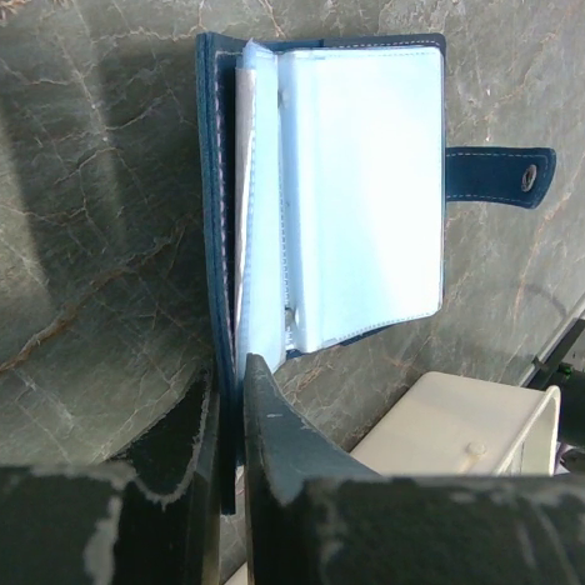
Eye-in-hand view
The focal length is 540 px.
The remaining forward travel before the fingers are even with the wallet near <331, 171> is 4.2 cm.
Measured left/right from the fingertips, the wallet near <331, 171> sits 2.8 cm right.
